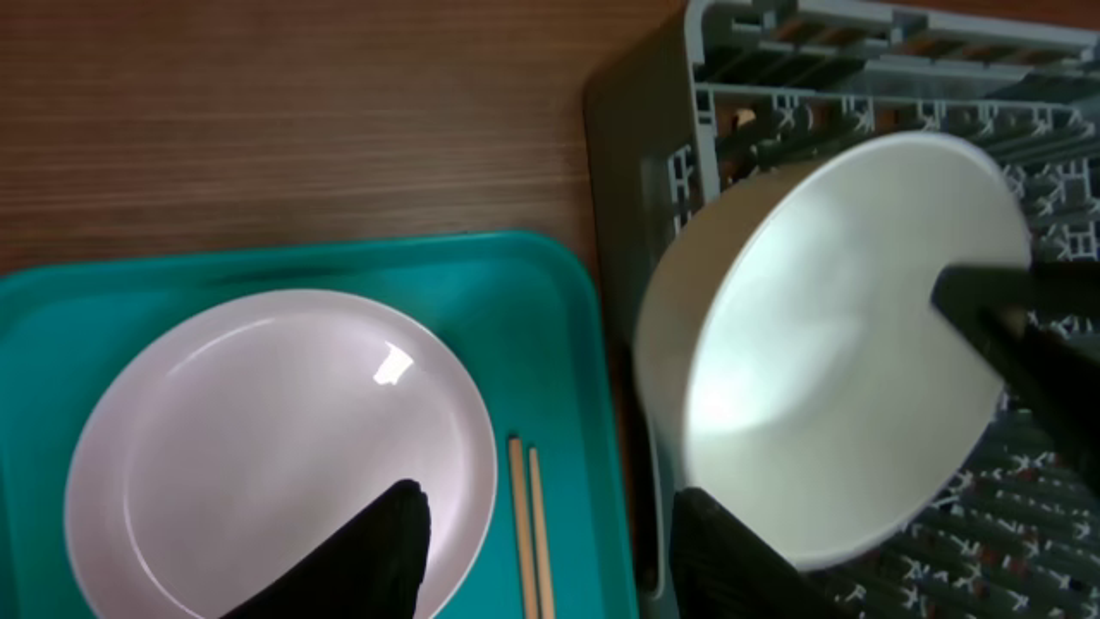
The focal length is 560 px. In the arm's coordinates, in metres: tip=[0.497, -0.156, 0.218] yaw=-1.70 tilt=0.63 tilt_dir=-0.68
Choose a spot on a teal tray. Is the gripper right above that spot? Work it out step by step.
Teal tray: pixel (494, 289)
Going straight down, the gripper lands at: (404, 398)
Offset right in the image: about 0.049 m
Offset up in the image: about 0.060 m
Image right, in the arm's axes = (cos(yaw), sin(yaw)) = (cos(-1.70), sin(-1.70)) = (-0.129, -0.992)
Image up, in the arm's axes = (-sin(yaw), cos(yaw)) = (0.992, -0.129)
Move = offset right * image right + offset up * image up = 0.049 * (-0.129, -0.992) + 0.060 * (0.992, -0.129) = (0.053, -0.056) m
New position = tip + move = (0.497, -0.156) + (0.053, -0.056) = (0.550, -0.212) m
Distance to move = sqrt(0.053^2 + (-0.056)^2) = 0.077 m
Lined up (within 0.02 m)? 0.077 >= 0.02, so no
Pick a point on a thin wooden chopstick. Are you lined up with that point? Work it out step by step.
Thin wooden chopstick: pixel (537, 473)
Going straight down, the gripper lands at: (404, 398)
Offset right in the image: about 0.075 m
Offset up in the image: about -0.045 m
Image right, in the arm's axes = (cos(yaw), sin(yaw)) = (cos(-1.70), sin(-1.70)) = (-0.129, -0.992)
Image up, in the arm's axes = (-sin(yaw), cos(yaw)) = (0.992, -0.129)
Move = offset right * image right + offset up * image up = 0.075 * (-0.129, -0.992) + (-0.045) * (0.992, -0.129) = (-0.054, -0.069) m
New position = tip + move = (0.497, -0.156) + (-0.054, -0.069) = (0.443, -0.225) m
Distance to move = sqrt((-0.054)^2 + (-0.069)^2) = 0.088 m
Lined up (within 0.02 m)? 0.088 >= 0.02, so no
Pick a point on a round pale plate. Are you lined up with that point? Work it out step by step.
Round pale plate: pixel (299, 401)
Going straight down, the gripper lands at: (404, 398)
Offset right in the image: about -0.050 m
Offset up in the image: about -0.001 m
Image right, in the arm's axes = (cos(yaw), sin(yaw)) = (cos(-1.70), sin(-1.70)) = (-0.129, -0.992)
Image up, in the arm's axes = (-sin(yaw), cos(yaw)) = (0.992, -0.129)
Move = offset right * image right + offset up * image up = -0.050 * (-0.129, -0.992) + (-0.001) * (0.992, -0.129) = (0.005, 0.050) m
New position = tip + move = (0.497, -0.156) + (0.005, 0.050) = (0.502, -0.106) m
Distance to move = sqrt(0.005^2 + 0.050^2) = 0.050 m
Lined up (within 0.02 m)? 0.050 >= 0.02, so no
